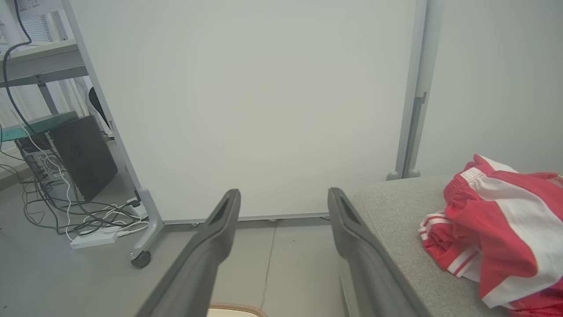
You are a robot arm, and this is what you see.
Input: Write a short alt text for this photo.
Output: A gripper's two fingers point toward a large white board on a wheeled stand, with crumpled fabric to the right and tangled cables to the left.
Input: How far is the clothing at column 496, row 220 located from point column 472, row 282 in centimeters?
Output: 8.0
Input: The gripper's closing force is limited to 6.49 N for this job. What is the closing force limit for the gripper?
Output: 6.49 N
Input: How far back from the lens is point column 472, row 282 in centimeters?
Output: 24.0
Input: Please report the distance between the lens and the clothing at column 496, row 220. Answer in centimeters.
Output: 22.1
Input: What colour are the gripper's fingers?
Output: Dark grey
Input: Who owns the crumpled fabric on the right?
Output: The photo can't show who owns it.
Input: Say the depth of point column 134, row 118. Answer in centimeters.
Output: 71.8
